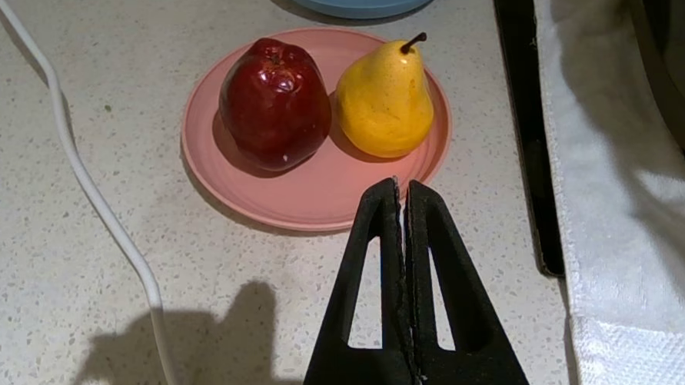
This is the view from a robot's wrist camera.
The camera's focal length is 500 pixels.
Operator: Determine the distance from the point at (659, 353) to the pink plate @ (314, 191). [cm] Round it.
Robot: ~25cm
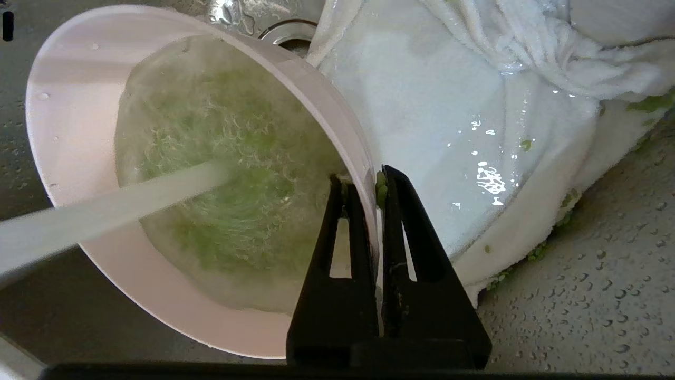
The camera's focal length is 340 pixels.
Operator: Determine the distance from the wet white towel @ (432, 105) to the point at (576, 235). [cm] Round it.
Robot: ~17cm
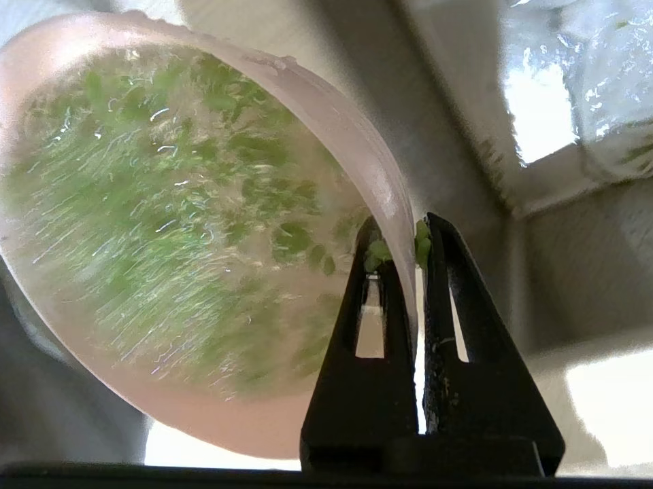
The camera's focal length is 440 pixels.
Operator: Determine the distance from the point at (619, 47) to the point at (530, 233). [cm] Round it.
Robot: ~18cm
